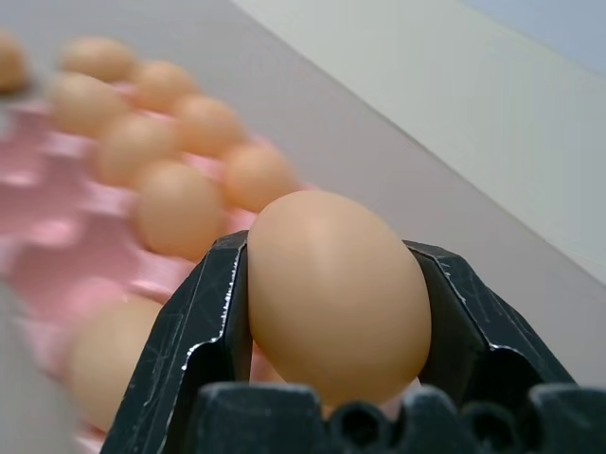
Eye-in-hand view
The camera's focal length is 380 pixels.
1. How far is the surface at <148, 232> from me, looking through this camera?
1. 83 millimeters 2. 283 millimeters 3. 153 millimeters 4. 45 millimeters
3.
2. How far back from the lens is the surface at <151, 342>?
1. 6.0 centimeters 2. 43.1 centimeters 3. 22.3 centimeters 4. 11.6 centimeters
1.
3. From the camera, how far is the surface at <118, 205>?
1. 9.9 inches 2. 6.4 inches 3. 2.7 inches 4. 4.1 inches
2.
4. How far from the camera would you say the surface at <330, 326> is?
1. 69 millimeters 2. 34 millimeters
1.
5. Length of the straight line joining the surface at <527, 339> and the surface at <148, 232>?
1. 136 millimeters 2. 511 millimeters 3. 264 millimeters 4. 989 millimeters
1.
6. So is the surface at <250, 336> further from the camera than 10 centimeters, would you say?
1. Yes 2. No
2.
